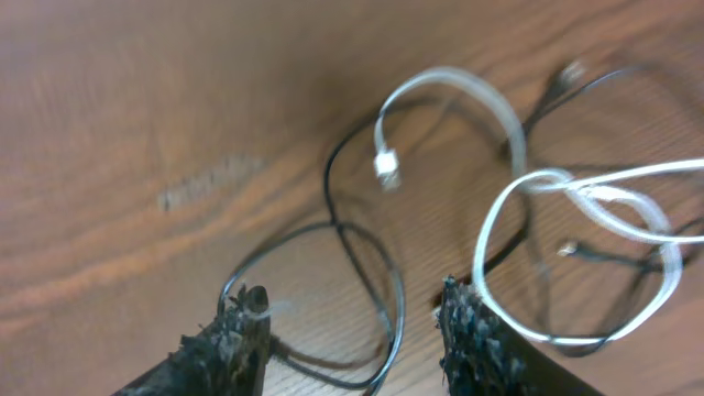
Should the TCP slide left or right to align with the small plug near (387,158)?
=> right
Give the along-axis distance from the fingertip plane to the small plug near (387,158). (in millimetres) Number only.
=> 188
